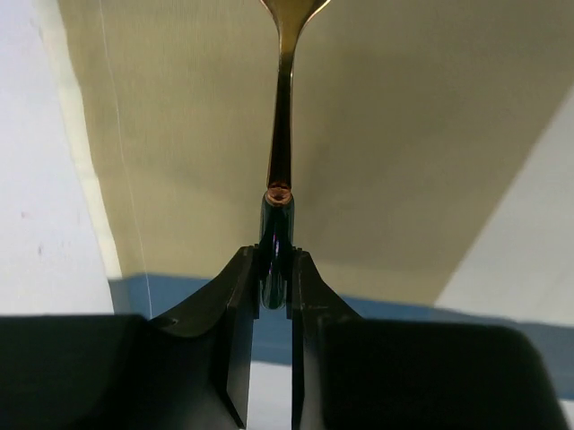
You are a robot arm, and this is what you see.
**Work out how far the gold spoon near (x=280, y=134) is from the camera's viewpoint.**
about 11.2 cm

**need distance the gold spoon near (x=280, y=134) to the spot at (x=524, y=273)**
about 15.7 cm

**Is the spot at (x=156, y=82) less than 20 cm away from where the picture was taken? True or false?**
true

